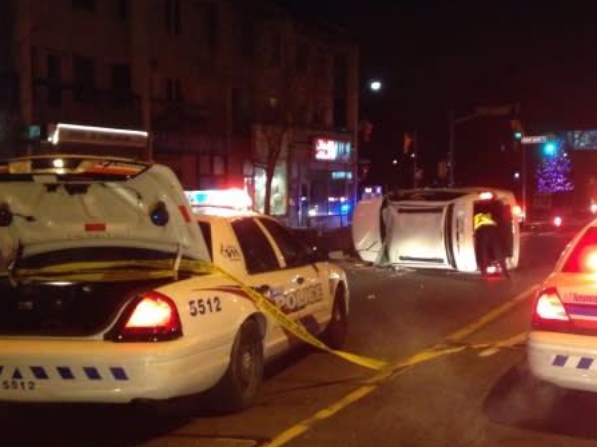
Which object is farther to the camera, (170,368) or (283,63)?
(283,63)

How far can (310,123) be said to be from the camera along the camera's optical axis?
1602 inches

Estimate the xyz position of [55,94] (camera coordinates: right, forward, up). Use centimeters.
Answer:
(-688, 2672, 368)

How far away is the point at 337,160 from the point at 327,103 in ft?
9.00

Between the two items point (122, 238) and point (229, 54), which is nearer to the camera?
point (122, 238)

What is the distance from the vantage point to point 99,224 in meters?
6.82

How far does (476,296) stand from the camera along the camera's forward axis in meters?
14.5

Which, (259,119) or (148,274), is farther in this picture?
(259,119)

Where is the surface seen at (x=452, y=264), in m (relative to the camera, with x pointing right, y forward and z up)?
(2.57, 15.20, -0.70)

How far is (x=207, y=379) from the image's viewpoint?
6.35m

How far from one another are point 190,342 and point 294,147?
3333 cm

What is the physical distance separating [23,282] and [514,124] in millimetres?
39213

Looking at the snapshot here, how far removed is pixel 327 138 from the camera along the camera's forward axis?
41.7 meters

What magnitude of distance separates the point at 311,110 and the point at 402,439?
3449cm

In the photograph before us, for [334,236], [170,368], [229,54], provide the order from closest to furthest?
[170,368]
[334,236]
[229,54]

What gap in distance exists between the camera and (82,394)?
5.88 m

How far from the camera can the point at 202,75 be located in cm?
3348

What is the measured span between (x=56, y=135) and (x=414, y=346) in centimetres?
809

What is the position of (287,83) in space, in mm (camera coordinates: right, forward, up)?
(-391, 34686, 5293)

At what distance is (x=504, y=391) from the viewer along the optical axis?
756 cm

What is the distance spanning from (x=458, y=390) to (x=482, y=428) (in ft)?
3.96

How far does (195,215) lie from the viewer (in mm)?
7172

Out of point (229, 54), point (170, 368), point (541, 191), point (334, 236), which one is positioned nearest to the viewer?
point (170, 368)
